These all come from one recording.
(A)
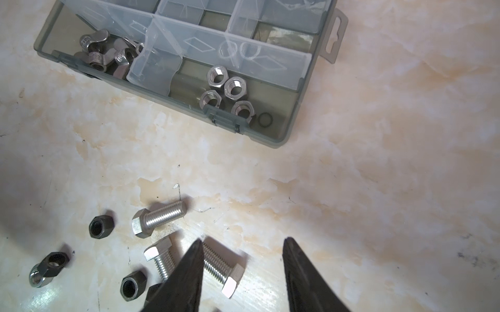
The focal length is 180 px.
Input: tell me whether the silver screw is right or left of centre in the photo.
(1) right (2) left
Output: (2) left
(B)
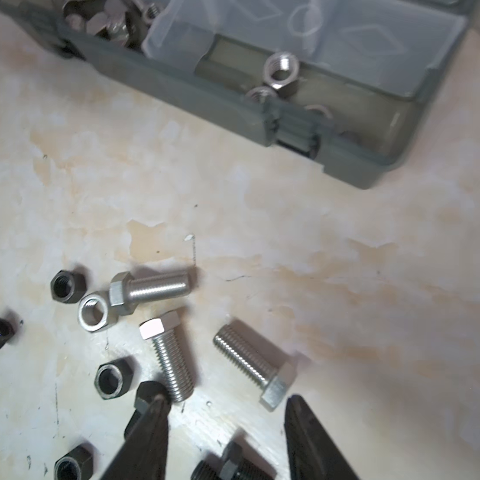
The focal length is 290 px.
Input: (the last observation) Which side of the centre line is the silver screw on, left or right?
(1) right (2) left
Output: (2) left
